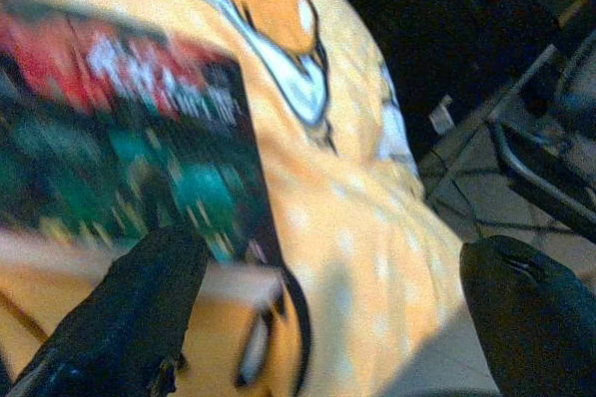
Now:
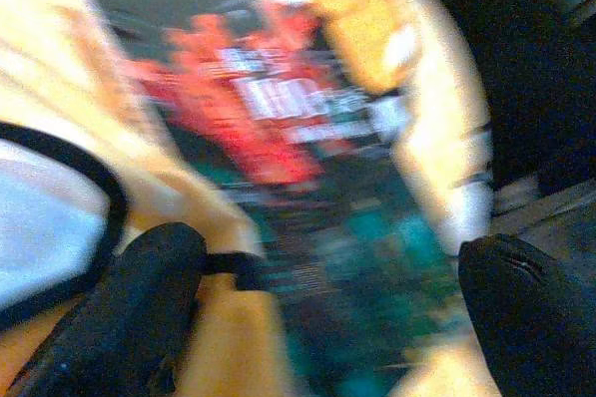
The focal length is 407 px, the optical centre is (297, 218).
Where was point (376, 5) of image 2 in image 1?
out of view
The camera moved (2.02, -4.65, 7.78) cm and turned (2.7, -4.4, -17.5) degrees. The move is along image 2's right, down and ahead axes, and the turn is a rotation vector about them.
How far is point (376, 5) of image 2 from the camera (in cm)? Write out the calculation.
In image 1: out of view, so can't triangulate
Estimated depth ≈ 32.3 cm
